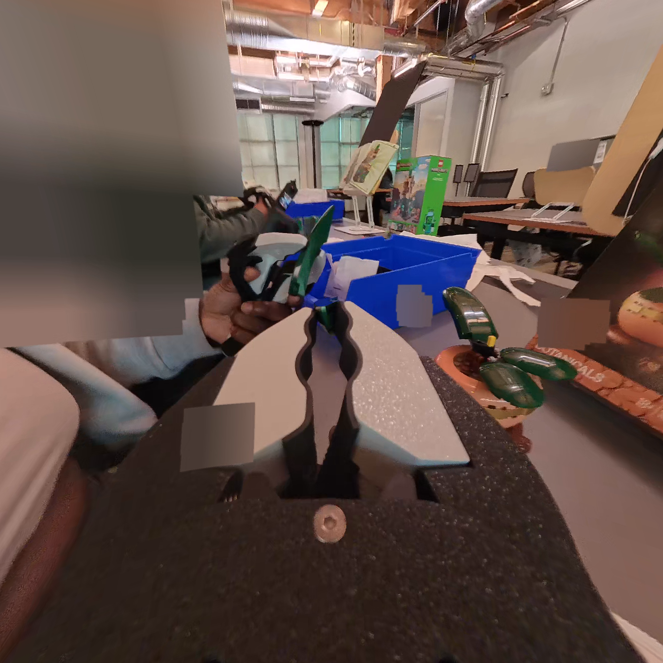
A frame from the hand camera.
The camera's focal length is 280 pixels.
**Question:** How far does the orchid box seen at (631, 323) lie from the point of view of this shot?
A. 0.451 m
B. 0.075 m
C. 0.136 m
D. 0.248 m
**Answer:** D. 0.248 m

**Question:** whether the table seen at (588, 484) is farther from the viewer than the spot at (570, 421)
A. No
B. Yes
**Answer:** A. No

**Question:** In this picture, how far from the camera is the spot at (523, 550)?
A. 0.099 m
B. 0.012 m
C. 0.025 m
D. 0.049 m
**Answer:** D. 0.049 m

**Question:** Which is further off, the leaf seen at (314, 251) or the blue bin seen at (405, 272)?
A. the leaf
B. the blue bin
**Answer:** B. the blue bin

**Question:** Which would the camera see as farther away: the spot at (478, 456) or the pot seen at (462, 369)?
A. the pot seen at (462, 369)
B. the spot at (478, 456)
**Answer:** A. the pot seen at (462, 369)

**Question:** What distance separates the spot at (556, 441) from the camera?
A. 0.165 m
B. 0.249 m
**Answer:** B. 0.249 m

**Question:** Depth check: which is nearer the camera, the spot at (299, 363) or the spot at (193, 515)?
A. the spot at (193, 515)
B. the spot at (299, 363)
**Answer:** A. the spot at (193, 515)

